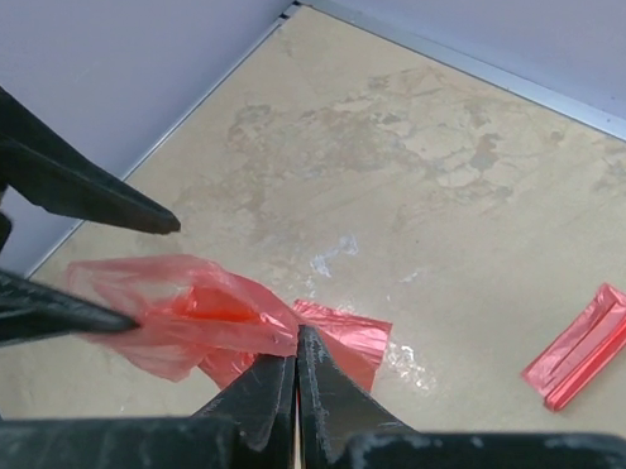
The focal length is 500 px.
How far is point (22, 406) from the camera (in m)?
0.628
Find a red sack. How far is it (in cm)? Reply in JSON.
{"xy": [206, 316], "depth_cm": 16.4}
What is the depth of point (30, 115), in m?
0.178
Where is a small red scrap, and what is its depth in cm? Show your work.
Location: (613, 319)
Edge pixels: (573, 322), (609, 359)
Span in pixels = sqrt((609 - 573)**2 + (359 - 322)**2) = 52 px
Physical span ~ 4.1 cm
Depth = focal length * physical span / span in pixels = 500 * 4.1 / 52 = 39.4 cm
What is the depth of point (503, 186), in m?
0.506
